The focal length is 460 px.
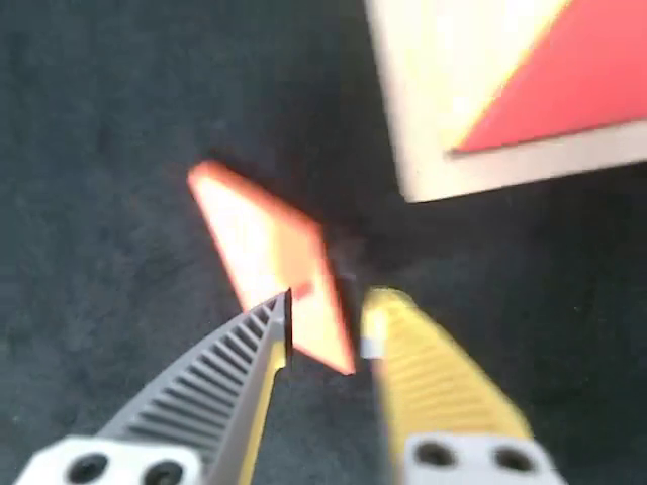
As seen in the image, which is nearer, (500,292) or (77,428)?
(500,292)

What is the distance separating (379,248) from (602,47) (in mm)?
70

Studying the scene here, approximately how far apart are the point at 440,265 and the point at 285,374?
0.061 meters

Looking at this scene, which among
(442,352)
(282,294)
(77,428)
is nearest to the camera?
(442,352)

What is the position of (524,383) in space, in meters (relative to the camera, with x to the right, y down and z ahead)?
(0.070, 0.049, 0.153)

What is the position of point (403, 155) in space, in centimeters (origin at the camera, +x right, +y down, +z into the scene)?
(2.3, -2.0, 11.4)

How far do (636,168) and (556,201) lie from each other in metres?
0.021

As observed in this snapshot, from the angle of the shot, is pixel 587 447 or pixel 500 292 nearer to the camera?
pixel 500 292

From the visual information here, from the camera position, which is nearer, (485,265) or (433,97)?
(433,97)

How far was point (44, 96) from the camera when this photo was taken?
0.365 ft

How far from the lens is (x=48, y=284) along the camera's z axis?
13.4 centimetres

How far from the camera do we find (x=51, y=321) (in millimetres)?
140

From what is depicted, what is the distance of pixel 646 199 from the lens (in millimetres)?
124

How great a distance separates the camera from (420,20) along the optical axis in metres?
0.101

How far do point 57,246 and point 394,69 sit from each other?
0.333ft

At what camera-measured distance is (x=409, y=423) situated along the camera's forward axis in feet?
0.272

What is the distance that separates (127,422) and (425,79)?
94mm

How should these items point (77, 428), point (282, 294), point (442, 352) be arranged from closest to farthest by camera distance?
point (442, 352)
point (282, 294)
point (77, 428)

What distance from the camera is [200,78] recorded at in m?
0.110

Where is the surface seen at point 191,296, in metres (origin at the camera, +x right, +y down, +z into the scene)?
(-0.036, 0.018, 0.136)

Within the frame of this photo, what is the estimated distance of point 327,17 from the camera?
0.104m

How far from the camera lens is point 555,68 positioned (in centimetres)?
10.4

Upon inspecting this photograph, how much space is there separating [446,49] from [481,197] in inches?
1.59
